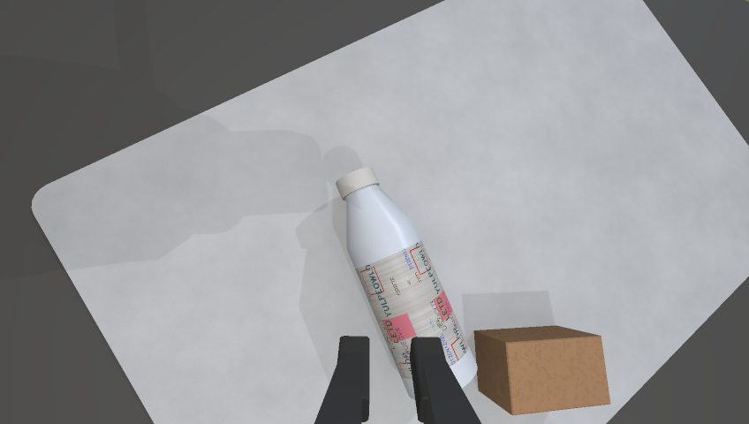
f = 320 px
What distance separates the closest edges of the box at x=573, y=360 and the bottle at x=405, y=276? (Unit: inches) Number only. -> 0.6
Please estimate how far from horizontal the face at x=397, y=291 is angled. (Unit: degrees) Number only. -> 21
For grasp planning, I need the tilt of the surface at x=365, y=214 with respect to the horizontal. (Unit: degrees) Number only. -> 32
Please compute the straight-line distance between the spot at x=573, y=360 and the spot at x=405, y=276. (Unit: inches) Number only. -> 5.3
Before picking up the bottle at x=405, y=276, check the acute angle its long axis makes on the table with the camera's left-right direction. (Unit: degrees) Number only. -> 66
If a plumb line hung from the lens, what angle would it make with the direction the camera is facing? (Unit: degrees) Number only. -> 14
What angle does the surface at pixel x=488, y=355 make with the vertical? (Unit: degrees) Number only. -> 0
